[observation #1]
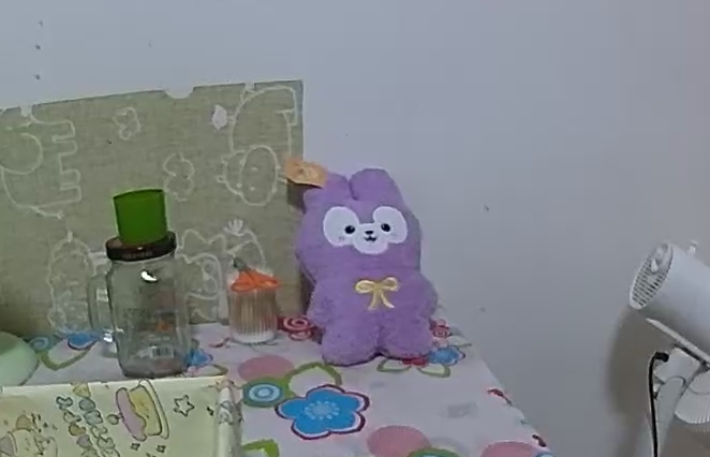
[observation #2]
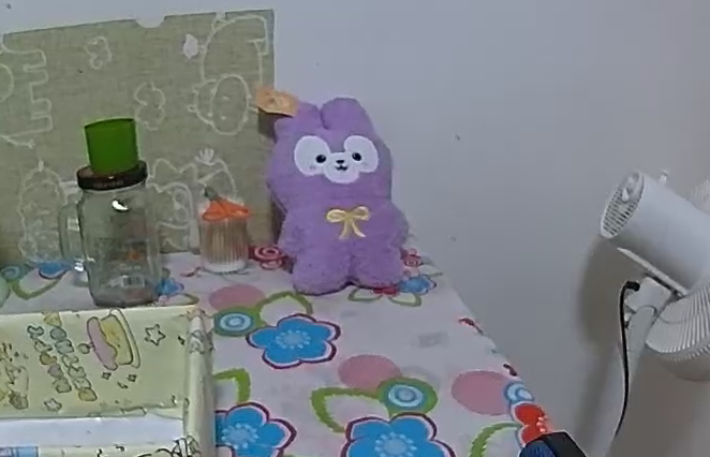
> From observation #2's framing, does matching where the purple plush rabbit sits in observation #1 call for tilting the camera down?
No
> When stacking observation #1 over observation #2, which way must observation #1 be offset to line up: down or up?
Up
